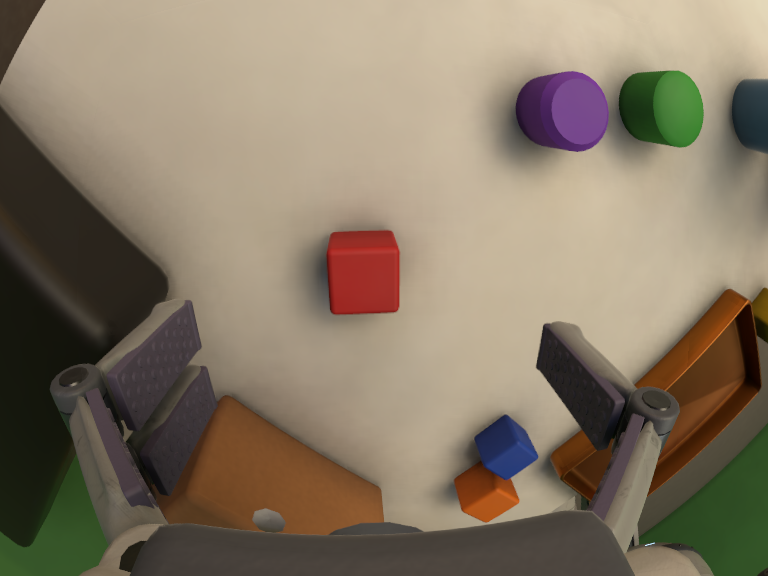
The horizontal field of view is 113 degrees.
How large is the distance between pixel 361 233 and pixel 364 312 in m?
0.041

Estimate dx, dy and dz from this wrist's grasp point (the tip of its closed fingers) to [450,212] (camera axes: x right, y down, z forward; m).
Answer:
(0.040, -0.063, 0.075)

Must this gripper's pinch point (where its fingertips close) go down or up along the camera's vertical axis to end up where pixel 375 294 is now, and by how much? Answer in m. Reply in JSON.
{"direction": "up", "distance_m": 0.019}

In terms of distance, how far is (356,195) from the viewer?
0.650 feet

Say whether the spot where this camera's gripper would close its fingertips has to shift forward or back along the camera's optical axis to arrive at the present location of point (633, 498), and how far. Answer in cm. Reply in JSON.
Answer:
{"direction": "back", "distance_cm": 7.1}

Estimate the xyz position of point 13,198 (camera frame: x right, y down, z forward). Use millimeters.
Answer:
(-177, -43, 123)

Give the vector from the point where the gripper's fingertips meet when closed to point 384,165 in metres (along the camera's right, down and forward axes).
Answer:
(0.004, -0.085, 0.062)

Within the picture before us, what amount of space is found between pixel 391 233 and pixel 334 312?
5.0 centimetres

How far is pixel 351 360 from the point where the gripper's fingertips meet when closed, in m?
0.111

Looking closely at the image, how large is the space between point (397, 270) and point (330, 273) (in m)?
0.031

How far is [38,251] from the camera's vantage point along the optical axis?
0.410 ft

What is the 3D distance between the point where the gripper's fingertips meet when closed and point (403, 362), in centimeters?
11.5

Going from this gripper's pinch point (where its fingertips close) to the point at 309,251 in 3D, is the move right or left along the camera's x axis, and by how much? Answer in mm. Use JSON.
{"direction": "left", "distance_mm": 36}

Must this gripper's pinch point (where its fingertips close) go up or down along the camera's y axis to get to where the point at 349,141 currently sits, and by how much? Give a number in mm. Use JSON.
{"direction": "up", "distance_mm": 96}

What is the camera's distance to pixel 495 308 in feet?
0.758

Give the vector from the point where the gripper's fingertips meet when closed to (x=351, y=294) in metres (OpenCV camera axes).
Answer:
(-0.011, -0.019, 0.052)

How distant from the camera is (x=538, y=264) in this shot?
0.221m

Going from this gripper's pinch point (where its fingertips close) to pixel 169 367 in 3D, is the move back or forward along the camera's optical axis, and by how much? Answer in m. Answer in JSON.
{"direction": "back", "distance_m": 0.028}

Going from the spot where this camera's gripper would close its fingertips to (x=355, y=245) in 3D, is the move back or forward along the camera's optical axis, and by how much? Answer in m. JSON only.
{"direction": "forward", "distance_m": 0.049}

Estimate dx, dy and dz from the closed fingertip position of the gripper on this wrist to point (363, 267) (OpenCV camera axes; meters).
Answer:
(-0.005, -0.032, 0.047)
